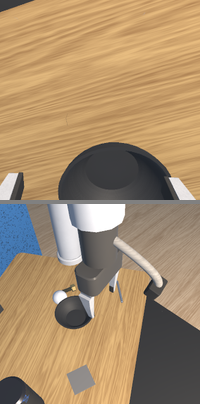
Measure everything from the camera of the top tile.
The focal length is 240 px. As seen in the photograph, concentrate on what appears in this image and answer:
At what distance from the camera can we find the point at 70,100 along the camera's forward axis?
0.211 m

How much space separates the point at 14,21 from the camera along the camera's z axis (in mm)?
177

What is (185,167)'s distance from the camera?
0.251m

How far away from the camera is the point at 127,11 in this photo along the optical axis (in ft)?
0.589

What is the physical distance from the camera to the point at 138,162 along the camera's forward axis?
0.239m

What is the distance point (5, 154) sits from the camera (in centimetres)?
23.5

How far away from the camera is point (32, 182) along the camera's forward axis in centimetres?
25.2

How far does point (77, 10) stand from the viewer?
17.7 cm

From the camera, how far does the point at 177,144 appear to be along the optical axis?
238mm
